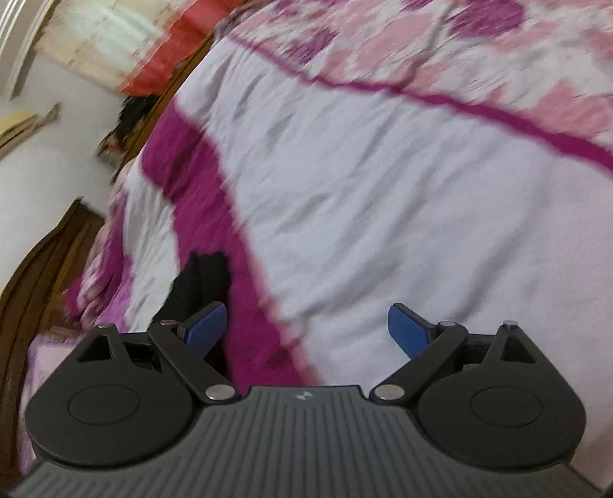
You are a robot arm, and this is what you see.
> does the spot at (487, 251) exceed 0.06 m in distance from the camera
yes
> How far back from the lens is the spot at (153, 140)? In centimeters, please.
62.0 cm
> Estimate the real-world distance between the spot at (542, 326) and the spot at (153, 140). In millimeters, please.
778 mm
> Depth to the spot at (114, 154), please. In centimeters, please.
223.9 cm
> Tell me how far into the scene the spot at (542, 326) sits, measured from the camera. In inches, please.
3.5 in
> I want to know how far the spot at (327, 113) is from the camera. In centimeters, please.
30.1 cm
